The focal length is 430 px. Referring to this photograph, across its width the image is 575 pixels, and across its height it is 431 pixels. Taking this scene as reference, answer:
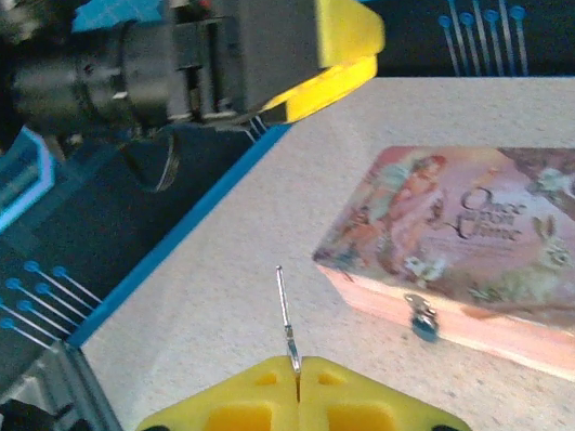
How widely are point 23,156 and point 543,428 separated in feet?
2.402

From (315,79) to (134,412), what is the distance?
0.509 m

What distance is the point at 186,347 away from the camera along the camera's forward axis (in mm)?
567

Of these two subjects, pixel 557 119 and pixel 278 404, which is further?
pixel 557 119

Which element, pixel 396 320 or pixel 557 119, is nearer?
pixel 396 320

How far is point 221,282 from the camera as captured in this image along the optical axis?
624 mm

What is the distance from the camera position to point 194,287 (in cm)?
64.7

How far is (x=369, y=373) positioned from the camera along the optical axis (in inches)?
16.28

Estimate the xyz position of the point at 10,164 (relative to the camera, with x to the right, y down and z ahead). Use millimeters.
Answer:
(-419, -78, 642)

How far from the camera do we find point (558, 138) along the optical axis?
1.626ft

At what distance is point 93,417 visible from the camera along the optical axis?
0.560 meters

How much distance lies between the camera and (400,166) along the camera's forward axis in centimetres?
46.7

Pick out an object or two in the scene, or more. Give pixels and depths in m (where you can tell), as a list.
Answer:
- key (287, 324)
- padlock (421, 323): 0.374 m

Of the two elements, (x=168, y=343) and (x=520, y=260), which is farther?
(x=168, y=343)

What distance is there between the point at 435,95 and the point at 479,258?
0.409m

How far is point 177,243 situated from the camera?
76.6 cm

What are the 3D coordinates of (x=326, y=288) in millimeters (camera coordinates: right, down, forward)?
(48, 89, 516)

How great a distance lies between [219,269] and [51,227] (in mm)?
294
